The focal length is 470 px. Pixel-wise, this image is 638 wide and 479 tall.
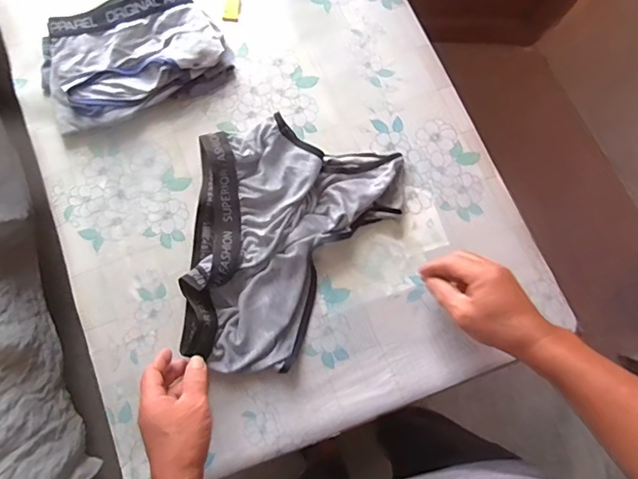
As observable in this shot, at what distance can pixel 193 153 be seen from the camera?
0.654 metres

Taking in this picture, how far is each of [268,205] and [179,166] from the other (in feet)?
0.470

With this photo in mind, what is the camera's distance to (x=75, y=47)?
63.4 cm

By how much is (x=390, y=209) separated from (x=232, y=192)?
21.0 centimetres

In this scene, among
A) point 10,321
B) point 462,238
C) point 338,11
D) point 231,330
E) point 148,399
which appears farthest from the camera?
point 10,321

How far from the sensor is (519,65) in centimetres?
175.0

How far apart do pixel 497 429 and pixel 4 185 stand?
154.5cm

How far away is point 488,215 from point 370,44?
304 mm

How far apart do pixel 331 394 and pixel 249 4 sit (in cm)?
58.1

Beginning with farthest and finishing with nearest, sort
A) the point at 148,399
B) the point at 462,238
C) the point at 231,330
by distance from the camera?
the point at 462,238
the point at 231,330
the point at 148,399

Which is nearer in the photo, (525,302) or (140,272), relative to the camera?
(525,302)

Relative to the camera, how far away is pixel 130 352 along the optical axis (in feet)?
1.912

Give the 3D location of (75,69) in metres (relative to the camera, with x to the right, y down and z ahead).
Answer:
(-0.343, -0.239, 0.634)

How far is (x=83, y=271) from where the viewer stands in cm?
60.5

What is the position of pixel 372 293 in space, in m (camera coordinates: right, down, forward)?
(0.067, 0.070, 0.626)

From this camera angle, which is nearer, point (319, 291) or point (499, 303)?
point (499, 303)

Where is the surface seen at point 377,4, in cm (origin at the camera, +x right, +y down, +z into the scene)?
(8.7, -36.1, 73.8)

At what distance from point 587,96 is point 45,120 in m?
1.754

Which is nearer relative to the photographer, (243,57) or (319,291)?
(319,291)

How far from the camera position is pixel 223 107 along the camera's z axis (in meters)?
0.675

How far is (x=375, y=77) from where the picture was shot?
70.8cm

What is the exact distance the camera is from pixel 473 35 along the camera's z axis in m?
1.705

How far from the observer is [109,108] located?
0.628 meters
